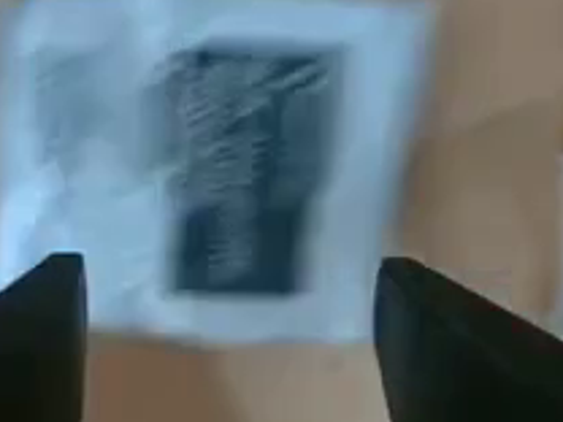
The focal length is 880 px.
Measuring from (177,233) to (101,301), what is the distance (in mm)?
14

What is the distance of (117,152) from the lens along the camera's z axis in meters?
0.115

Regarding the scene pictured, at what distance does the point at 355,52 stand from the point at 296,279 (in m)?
0.033

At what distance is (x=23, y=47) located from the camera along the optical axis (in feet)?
0.355

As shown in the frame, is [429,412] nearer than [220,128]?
Yes

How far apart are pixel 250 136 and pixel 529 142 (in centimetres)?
4.0

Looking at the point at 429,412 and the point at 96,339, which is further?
the point at 96,339

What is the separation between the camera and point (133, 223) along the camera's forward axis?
119 mm

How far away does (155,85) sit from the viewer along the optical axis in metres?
0.113

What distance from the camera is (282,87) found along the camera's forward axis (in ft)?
0.385

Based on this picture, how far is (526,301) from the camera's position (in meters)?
0.137

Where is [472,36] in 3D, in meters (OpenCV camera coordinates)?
(0.025, -0.024, 0.121)

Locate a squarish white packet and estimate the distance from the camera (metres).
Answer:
(207, 155), 0.118 metres

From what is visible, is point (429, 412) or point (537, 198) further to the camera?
point (537, 198)

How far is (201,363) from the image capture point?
0.426ft

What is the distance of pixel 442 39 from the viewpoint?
121mm

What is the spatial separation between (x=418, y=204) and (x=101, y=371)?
0.169ft

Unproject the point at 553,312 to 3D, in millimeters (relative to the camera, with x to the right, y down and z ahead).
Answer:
(40, 15, 139)
